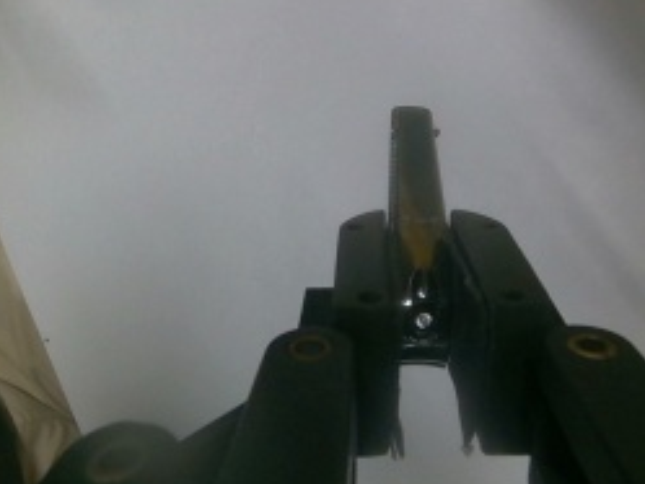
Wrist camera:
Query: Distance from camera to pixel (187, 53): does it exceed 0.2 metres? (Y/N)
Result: Y
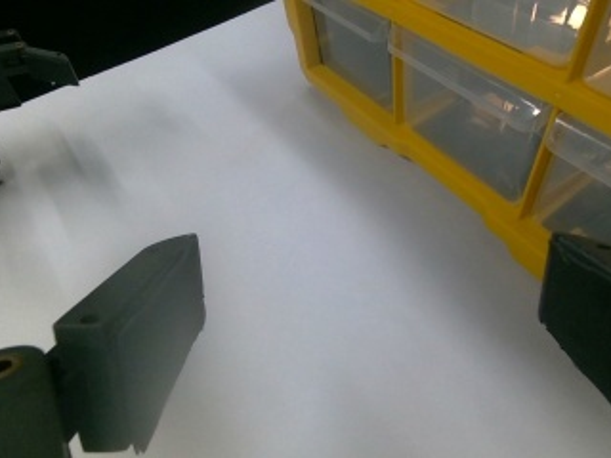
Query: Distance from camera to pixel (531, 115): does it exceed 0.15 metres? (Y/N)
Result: Y
